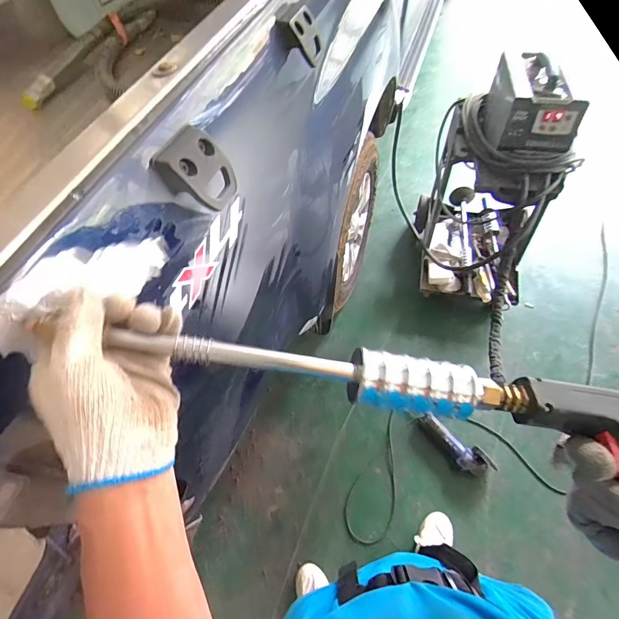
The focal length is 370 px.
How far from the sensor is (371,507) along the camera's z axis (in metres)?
1.282

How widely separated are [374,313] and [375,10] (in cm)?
108.5

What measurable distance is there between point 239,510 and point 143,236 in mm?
1227

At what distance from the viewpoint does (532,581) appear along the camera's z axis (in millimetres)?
1142

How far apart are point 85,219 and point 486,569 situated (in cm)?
147.4

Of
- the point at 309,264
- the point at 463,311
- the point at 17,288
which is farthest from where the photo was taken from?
the point at 463,311

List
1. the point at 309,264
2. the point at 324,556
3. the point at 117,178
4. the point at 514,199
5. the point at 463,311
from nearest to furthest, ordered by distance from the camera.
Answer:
the point at 117,178 < the point at 309,264 < the point at 514,199 < the point at 324,556 < the point at 463,311

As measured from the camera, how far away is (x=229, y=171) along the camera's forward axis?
449 millimetres

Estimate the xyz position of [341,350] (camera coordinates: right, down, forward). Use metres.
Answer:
(0.140, 0.180, 1.610)

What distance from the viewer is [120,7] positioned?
1436 mm

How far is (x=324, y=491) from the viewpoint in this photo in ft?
4.352

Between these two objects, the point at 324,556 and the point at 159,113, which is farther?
the point at 324,556

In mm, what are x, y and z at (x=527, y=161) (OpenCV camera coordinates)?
(629, -425, 1059)

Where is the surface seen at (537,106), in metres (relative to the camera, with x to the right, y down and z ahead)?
(0.638, -0.568, 1.028)

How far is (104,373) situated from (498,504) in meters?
1.435

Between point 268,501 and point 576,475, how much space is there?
48.25 inches

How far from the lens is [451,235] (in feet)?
5.483

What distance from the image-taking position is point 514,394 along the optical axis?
1.020 ft

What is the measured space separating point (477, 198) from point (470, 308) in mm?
515

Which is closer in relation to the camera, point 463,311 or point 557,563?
point 557,563

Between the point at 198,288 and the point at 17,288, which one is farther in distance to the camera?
the point at 198,288

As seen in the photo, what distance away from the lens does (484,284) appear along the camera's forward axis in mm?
1542

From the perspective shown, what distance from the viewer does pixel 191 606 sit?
266 mm
